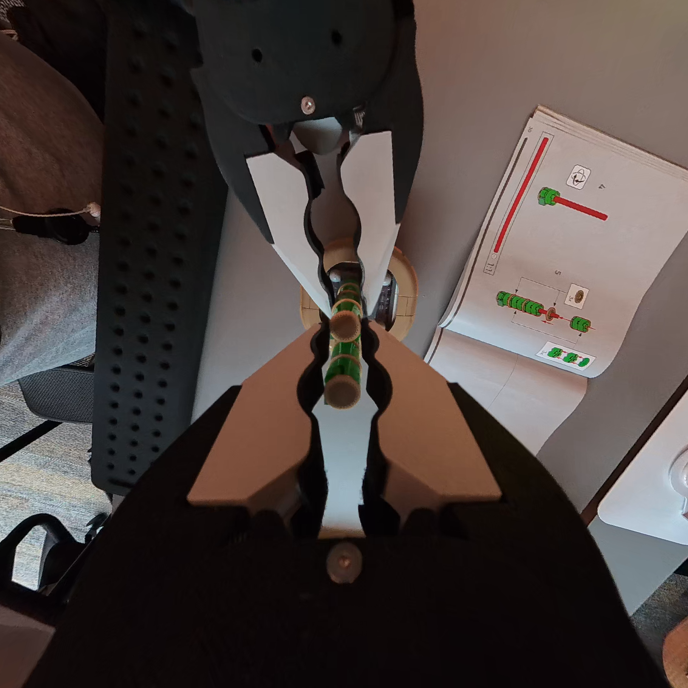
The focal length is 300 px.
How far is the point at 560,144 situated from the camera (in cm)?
25.5

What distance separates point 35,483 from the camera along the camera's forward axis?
50.84 inches

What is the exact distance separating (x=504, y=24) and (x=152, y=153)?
28.9 cm

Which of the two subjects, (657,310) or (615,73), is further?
(657,310)

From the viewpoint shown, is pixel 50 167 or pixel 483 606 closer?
pixel 483 606

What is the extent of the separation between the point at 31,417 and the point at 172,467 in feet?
5.338

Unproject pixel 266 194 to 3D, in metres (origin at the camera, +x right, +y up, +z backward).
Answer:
(-0.037, 0.073, -0.150)

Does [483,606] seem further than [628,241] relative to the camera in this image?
No

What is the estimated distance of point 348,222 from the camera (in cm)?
28.1

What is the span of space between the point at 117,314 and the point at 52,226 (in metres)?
0.087

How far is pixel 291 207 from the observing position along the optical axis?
0.504 ft

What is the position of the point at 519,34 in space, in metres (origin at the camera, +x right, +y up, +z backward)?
(0.134, 0.236, -0.235)

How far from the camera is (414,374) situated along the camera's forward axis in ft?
0.324

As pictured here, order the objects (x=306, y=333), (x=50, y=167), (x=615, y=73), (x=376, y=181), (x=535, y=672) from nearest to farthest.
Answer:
1. (x=535, y=672)
2. (x=306, y=333)
3. (x=376, y=181)
4. (x=615, y=73)
5. (x=50, y=167)

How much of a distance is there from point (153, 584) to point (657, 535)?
0.587 metres

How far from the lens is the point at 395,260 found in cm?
24.0

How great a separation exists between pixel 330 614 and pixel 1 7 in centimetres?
141.5

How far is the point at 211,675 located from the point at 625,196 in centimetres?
38.8

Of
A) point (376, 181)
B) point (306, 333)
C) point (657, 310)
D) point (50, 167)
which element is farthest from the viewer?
point (657, 310)

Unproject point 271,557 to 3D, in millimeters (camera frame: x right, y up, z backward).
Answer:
(-12, -36, -50)

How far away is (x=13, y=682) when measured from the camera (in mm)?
235

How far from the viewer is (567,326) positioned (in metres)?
0.291

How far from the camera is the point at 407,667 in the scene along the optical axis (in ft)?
0.128
